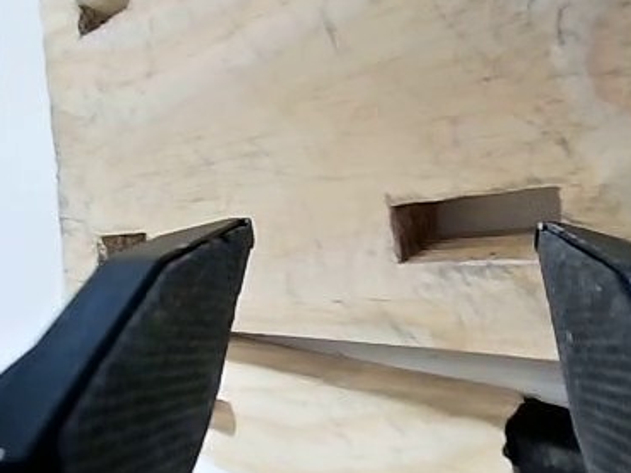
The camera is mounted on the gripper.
Query: Could you estimate how far pixel x=608, y=295 is from the camera?
Result: About 0.068 m.
Query: Please determine how far apart pixel x=102, y=267 and pixel x=608, y=126 are.
Result: About 0.085 m.
Query: Estimate the distance between the camera and pixel x=296, y=210.
Result: About 0.137 m.
Query: How far is pixel x=257, y=140 from where the picture was taken?
Result: About 0.137 m.
Query: Does pixel x=102, y=267 or pixel x=546, y=147 sit farther from the camera?
Result: Pixel x=546, y=147.
